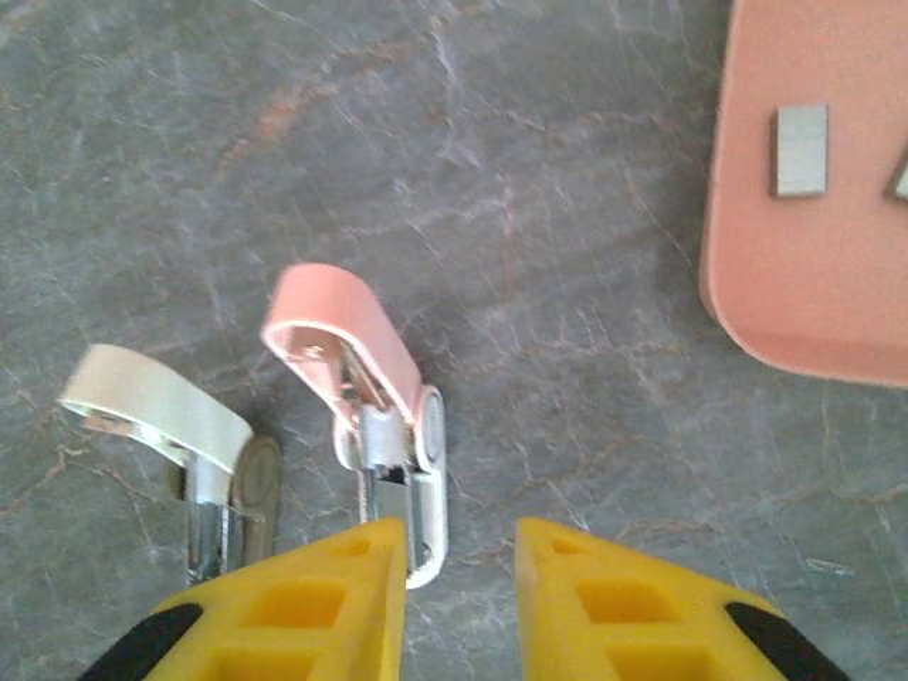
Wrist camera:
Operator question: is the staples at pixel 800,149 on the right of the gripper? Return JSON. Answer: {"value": true}
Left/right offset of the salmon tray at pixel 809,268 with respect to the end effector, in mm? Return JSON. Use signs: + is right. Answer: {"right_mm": 98}
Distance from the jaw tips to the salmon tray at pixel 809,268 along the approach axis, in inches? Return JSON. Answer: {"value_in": 3}
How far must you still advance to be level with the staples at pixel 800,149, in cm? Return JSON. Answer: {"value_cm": 9}
